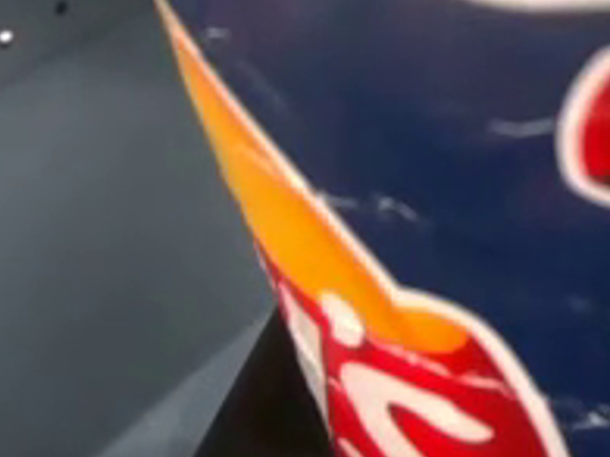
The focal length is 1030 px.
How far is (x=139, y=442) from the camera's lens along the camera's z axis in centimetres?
29.9

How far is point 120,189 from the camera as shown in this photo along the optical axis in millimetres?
365

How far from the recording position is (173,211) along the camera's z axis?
357 mm

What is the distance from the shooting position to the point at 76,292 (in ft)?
1.10

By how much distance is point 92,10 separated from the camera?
41.9cm

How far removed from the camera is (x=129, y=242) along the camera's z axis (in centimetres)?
34.9

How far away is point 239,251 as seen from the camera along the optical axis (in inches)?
13.53
